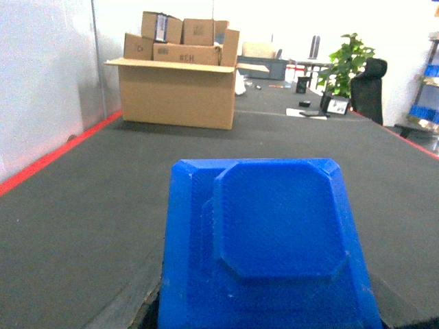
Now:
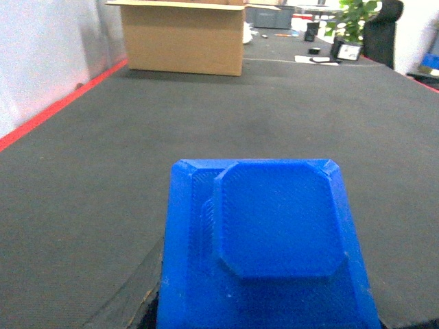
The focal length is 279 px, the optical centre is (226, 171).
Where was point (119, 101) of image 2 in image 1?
[109, 156]
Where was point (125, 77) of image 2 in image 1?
[118, 129]
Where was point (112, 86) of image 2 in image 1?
[105, 138]
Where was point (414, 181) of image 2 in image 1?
[398, 252]
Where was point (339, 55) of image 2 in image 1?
[328, 109]
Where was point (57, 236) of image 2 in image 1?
[17, 317]
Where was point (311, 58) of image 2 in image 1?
[301, 111]
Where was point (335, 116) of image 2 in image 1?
hidden
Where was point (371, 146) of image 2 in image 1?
[356, 209]
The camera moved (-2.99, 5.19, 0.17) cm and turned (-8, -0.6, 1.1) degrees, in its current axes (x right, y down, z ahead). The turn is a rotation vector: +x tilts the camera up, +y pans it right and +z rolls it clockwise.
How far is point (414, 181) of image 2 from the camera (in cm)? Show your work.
Match in image 1: (398, 252)
Lens distortion: small
Corrected for the turn = (398, 252) rotated by (8, 0.6, -1.1) degrees = (398, 208)
Parallax in y = 208 − 181 = 27 px
Pixels from centre = 208 − 171 = 37 px
Depth = (focal length × move down − pixels from centre × move ahead) / parallax = (279 × 5.19 − 37 × 0.17) / 27 = (1448.01 − 6.29) / 27 = 1441.72 / 27 = 53.4 cm
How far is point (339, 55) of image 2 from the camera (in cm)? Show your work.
Match in image 1: (328, 109)
Lens distortion: small
Corrected for the turn = (328, 109) rotated by (8, 0.6, -1.1) degrees = (334, 64)
Parallax in y = 64 − 55 = 9 px, too small to triangulate
Estimated depth ≈ 155.5 cm
